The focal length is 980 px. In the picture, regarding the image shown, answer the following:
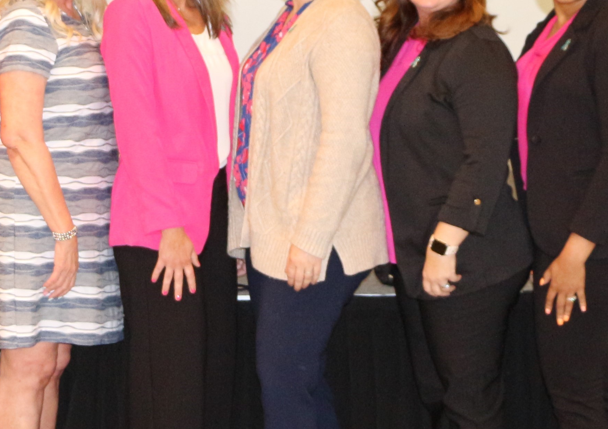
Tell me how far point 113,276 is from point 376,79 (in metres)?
0.75

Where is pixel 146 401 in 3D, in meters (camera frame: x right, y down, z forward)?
(-0.36, 0.43, 2.23)

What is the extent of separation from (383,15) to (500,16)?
7.42 feet

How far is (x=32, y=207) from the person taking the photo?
7.00 feet

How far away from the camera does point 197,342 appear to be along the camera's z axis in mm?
2208

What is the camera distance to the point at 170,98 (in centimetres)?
208

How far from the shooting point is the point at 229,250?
2.23 meters

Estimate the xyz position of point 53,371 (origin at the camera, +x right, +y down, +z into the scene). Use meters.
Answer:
(-0.59, 0.37, 2.30)

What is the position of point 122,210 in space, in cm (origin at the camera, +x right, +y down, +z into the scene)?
(-40, -1, 212)

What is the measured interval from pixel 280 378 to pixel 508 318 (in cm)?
54

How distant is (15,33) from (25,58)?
0.21 ft

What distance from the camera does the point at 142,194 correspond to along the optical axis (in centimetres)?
206

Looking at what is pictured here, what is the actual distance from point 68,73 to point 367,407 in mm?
1135

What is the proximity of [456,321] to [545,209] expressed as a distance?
12.3 inches

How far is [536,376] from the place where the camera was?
2.52 metres

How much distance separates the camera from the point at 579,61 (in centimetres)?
211

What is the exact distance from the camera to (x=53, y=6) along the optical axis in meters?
2.11

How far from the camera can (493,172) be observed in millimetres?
2080
